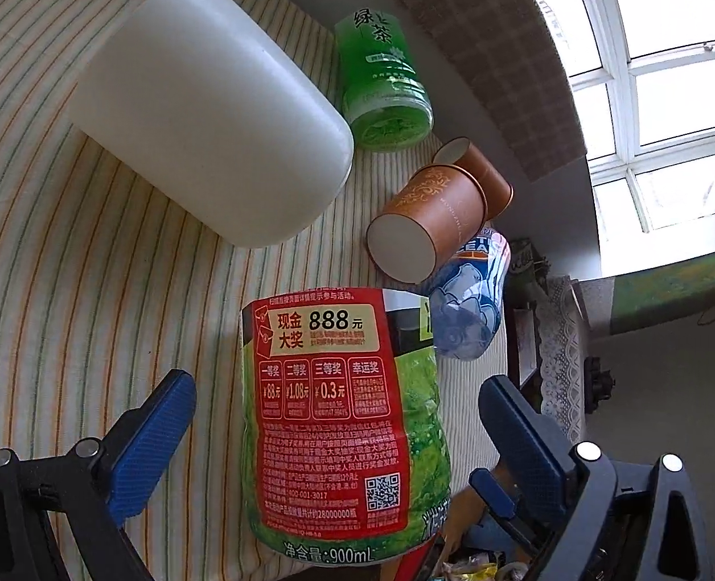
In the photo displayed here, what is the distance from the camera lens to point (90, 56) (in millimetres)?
98

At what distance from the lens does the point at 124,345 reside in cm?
10.9

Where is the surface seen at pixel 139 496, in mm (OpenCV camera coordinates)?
(-52, 52, 63)

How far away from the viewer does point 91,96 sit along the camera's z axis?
70 mm

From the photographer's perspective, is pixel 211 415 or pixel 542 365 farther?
pixel 542 365

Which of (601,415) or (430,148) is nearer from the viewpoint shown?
(430,148)

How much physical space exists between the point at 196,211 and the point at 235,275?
0.134 ft

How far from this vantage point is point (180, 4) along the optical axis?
6.5 cm

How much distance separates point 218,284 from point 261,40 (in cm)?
10.3

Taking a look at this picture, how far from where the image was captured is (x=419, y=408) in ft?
0.372

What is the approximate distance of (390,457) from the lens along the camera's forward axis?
0.337 ft

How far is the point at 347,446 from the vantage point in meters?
0.101

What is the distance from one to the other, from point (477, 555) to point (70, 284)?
43.11 inches

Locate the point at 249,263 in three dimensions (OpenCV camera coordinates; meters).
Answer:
(-0.052, -0.013, 0.163)

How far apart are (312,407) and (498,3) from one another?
0.389 m

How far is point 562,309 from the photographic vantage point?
3.457ft

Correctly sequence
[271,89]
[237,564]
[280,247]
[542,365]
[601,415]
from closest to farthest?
[271,89], [237,564], [280,247], [542,365], [601,415]

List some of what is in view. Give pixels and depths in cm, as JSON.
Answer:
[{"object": "big grapefruit green tea bottle", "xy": [345, 419], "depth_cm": 10.3}, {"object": "large white cup", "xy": [214, 117], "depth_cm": 8.8}, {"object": "blue Arctic Ocean bottle", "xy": [470, 310], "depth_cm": 23.9}, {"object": "small green tea bottle", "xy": [382, 83], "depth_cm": 20.9}]
